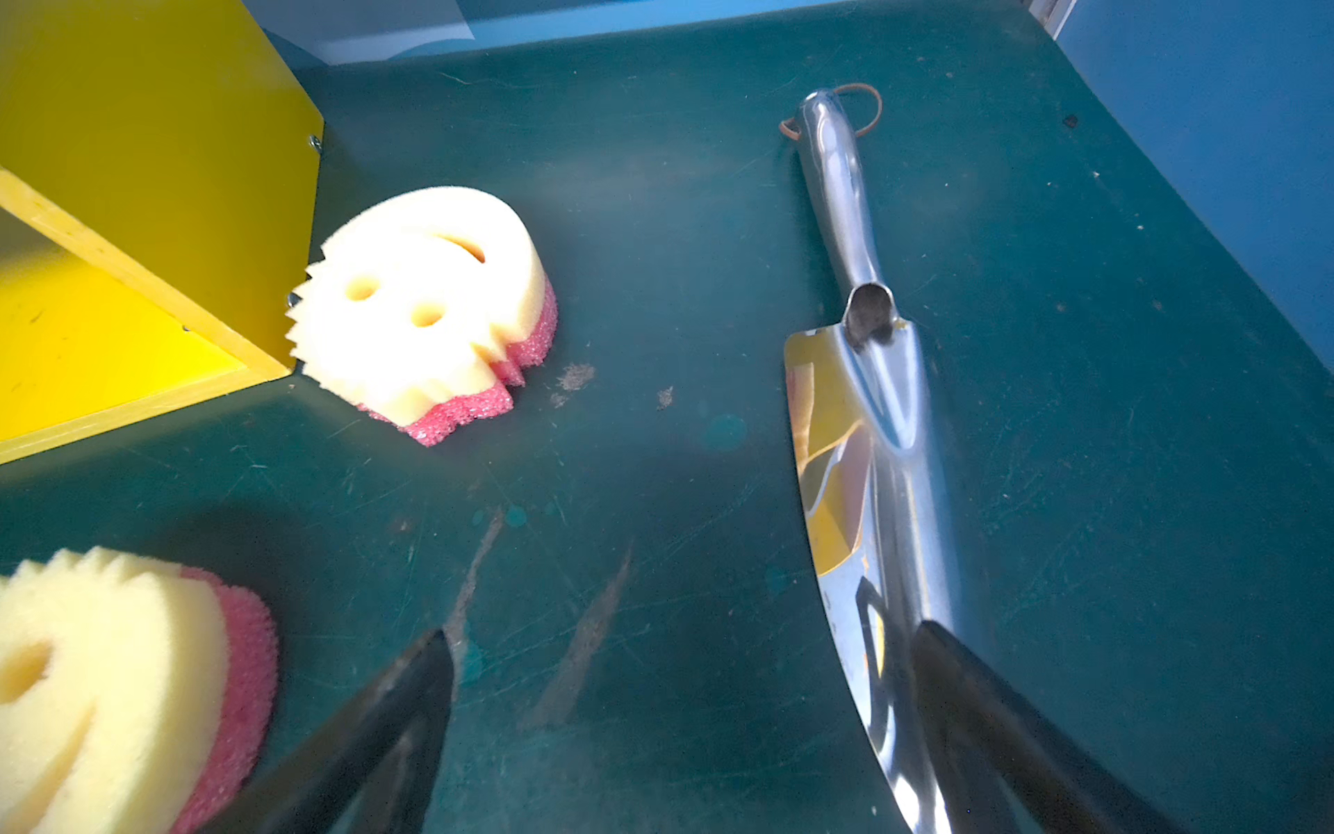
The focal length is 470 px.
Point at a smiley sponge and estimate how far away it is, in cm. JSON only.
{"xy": [424, 314], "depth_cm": 18.9}
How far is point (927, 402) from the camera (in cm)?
16.9
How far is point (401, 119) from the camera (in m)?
0.314
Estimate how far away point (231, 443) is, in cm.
20.5
